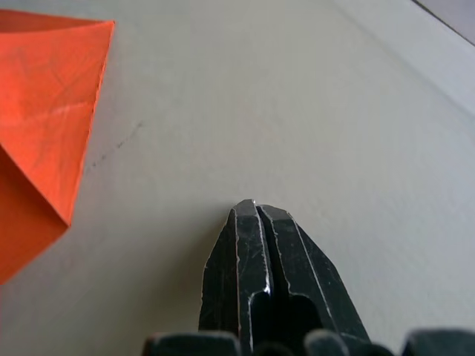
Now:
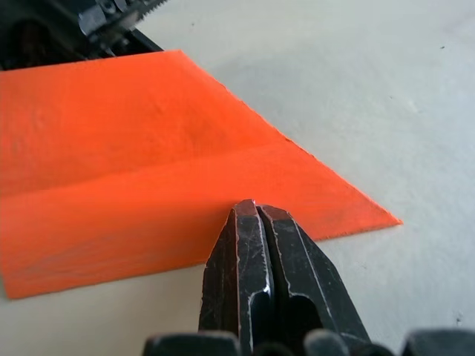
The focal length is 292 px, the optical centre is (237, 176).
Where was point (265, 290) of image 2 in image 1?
on the gripper
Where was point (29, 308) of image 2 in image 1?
out of view
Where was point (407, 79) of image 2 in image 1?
out of view
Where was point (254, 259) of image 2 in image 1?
on the gripper
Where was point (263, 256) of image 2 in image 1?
on the gripper
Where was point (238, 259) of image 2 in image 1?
on the gripper
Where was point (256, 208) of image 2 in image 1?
on the gripper
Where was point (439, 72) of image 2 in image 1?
out of view
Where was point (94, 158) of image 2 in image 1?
out of view
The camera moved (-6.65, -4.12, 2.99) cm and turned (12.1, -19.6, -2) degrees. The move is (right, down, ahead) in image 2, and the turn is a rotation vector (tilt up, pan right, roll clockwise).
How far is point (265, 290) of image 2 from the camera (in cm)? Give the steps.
Same point in image 1: it moves with the camera, so can't triangulate
Estimated depth ≈ 5.7 cm
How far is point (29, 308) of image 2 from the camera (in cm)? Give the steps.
Same point in image 1: out of view, so can't triangulate
Estimated depth ≈ 9.9 cm
